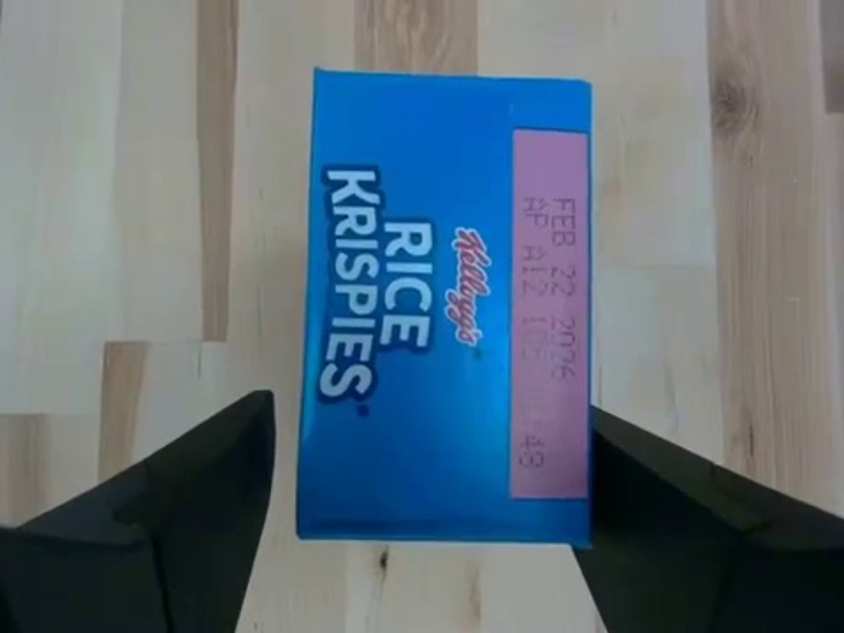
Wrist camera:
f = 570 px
Figure out the length of the blue cereal box near (445, 421). Answer: Roughly 6.9 cm at its longest.
For a 2.6 cm opening, is the blue cereal box near (445, 421) narrow enough? (Y/N) Answer: N
